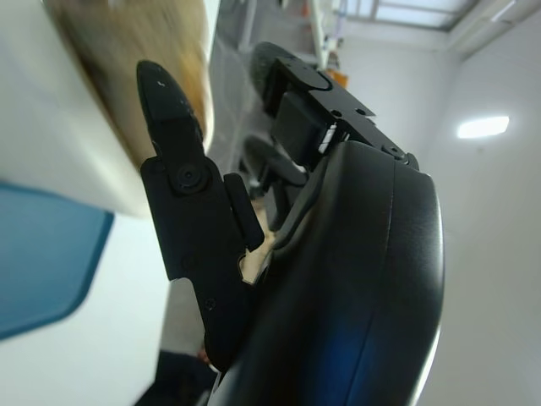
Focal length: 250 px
Question: Give the 3D distance separating the surface at x=219, y=228 and the surface at x=233, y=295. Give it in m. A rough figure will do. Answer in a sentence.
Answer: The Euclidean distance from the surface at x=219, y=228 to the surface at x=233, y=295 measures 0.02 m.

Question: Give the 3D distance separating the surface at x=226, y=256 and the surface at x=231, y=289. Give it in m. A rough figure will do. Answer in a sentence.
Answer: The Euclidean distance from the surface at x=226, y=256 to the surface at x=231, y=289 measures 0.01 m.

Question: Give the 3D distance separating the surface at x=213, y=216 and the surface at x=241, y=310. Give it in m. A rough figure will do. Answer in a sentence.
Answer: The Euclidean distance from the surface at x=213, y=216 to the surface at x=241, y=310 measures 0.03 m.

Question: What is the distance between the camera and the surface at x=241, y=310? Give it in m. A rough figure will do. Answer in a sentence.
Answer: Relative to the camera, the surface at x=241, y=310 sits at a depth of 0.07 m.

Question: What's the distance from my viewpoint to the surface at x=226, y=256? Give it in m. A rough figure will do. Answer in a sentence.
Answer: The picture puts the surface at x=226, y=256 at a depth of 0.07 m.

Question: How much distance separates the camera from the surface at x=231, y=289? Give it in m. A rough figure will do. Answer in a sentence.
Answer: The camera sees the surface at x=231, y=289 at a depth of 0.07 m.

